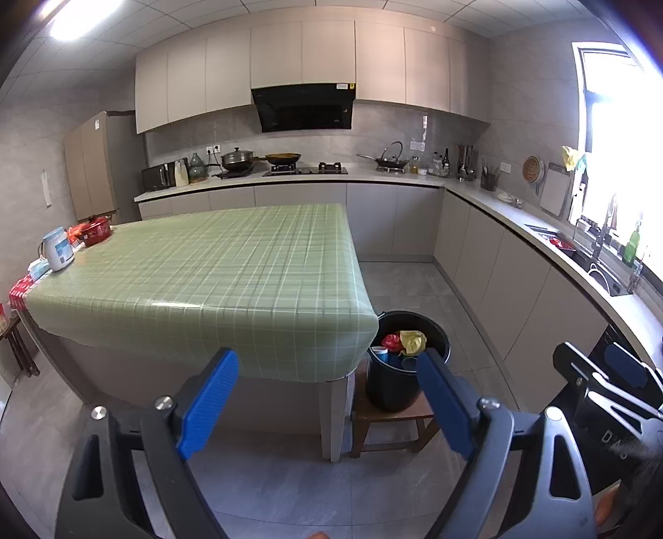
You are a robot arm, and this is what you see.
point (434, 180) range from camera ... 6.3 feet
depth order point (240, 467) vs point (170, 282) - farther ... point (240, 467)
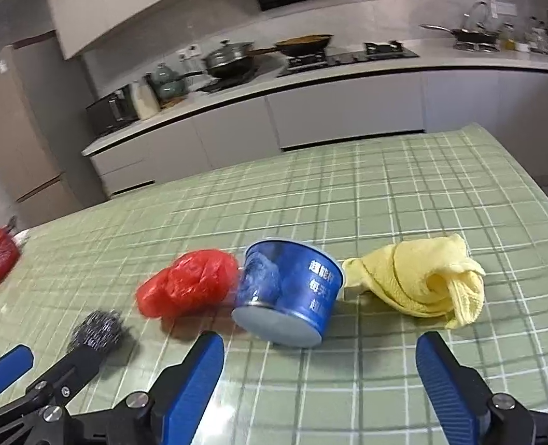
point (298, 77) range from camera ... 4.5 feet
depth order point (186, 332) vs point (281, 336) - farther ... point (186, 332)
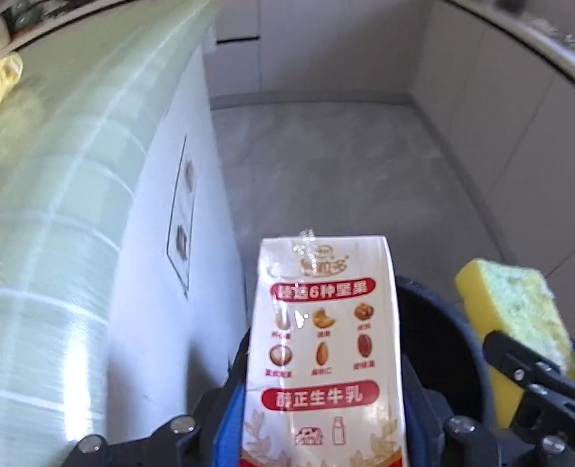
point (378, 194) range from camera ... 4.1 feet
depth order point (347, 97) vs point (405, 266) - farther ... point (347, 97)
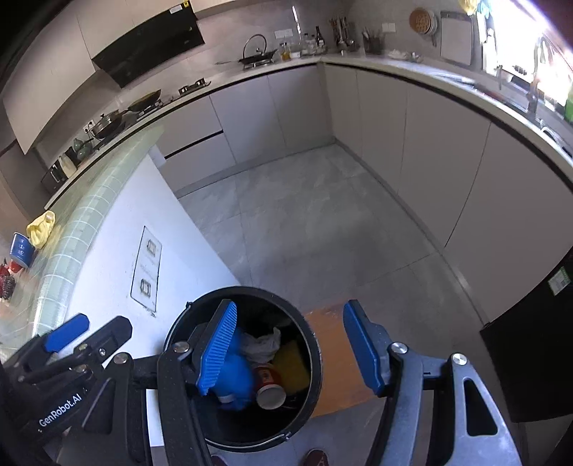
point (405, 238) range from camera ... 3.4 feet
depth order point (148, 148) vs point (256, 168) - farther ... point (256, 168)
